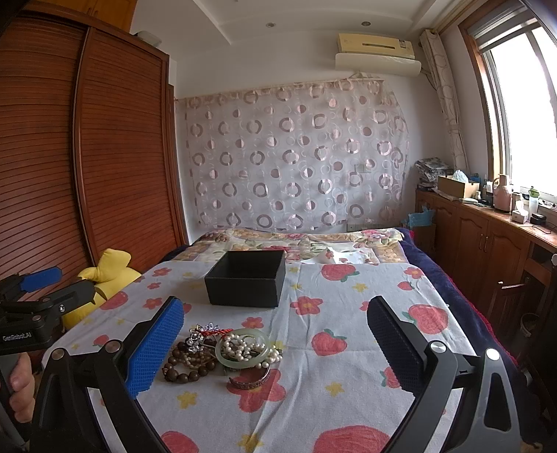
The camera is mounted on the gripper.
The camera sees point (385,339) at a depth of 3 in.
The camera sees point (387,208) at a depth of 82 in.
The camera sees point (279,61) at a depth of 74 in.
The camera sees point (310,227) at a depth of 90 in.
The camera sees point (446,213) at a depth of 58 in.
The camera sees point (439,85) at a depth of 56 in.
